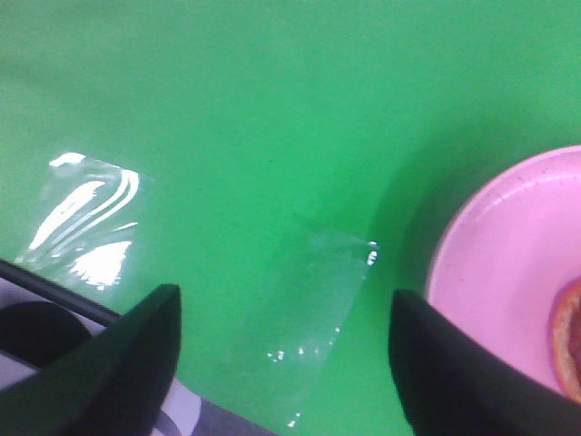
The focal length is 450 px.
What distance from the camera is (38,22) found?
10.00 inches

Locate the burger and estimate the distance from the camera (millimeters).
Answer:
(569, 339), 284 millimeters

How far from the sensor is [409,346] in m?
0.11

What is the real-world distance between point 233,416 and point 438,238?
0.16 meters

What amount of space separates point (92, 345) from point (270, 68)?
214mm

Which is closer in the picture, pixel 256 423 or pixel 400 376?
pixel 400 376

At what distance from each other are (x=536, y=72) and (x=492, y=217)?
95 mm

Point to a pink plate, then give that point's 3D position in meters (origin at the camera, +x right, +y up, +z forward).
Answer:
(508, 273), at (0.133, -0.044, 0.280)

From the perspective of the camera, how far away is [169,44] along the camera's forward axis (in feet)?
0.86

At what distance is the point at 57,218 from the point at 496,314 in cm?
26.7

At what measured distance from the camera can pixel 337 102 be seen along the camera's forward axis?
27.3cm

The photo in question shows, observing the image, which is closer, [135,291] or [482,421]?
[482,421]

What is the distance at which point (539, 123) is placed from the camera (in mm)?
285

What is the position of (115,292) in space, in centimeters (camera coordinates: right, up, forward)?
(-10.2, -5.3, 26.7)

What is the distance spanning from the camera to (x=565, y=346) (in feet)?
0.93

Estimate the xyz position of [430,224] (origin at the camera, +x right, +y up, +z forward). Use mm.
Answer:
(86, -14, 281)

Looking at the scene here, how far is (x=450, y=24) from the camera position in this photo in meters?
0.28

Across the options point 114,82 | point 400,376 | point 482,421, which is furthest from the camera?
point 114,82

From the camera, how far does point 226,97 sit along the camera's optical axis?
0.876 ft
